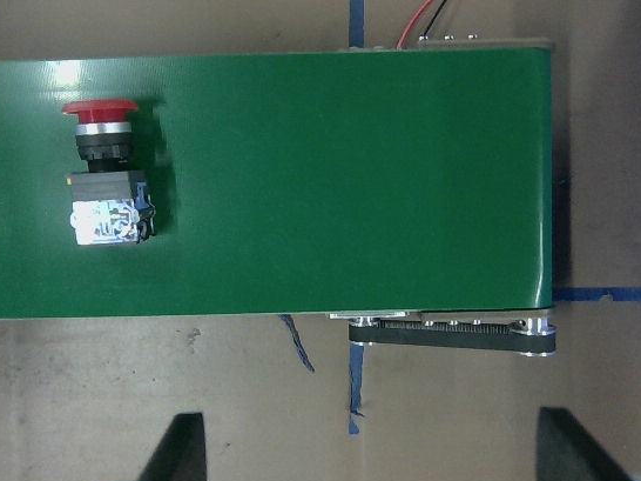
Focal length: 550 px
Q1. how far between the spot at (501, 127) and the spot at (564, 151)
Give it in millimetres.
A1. 96 mm

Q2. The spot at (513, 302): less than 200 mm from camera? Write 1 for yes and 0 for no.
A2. 0

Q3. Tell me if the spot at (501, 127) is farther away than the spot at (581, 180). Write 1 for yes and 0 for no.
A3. 0

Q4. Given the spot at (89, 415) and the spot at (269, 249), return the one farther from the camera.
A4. the spot at (89, 415)

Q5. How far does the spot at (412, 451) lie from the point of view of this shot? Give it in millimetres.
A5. 404 mm

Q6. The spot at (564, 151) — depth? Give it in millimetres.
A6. 382 mm

